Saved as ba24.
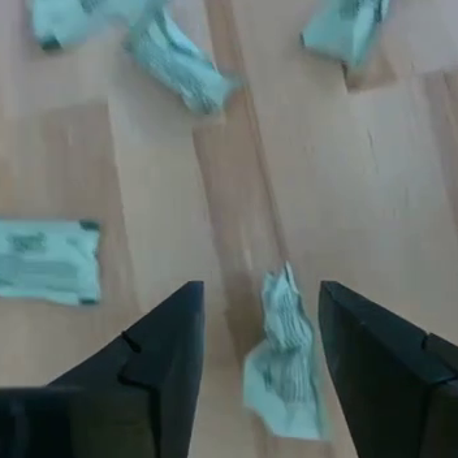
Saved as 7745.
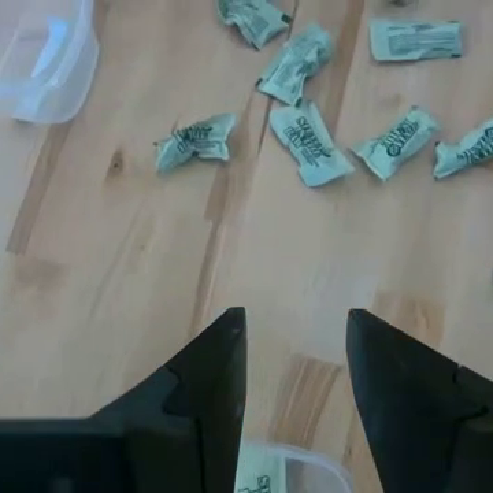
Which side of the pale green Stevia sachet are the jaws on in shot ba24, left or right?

right

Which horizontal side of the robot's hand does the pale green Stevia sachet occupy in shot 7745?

right

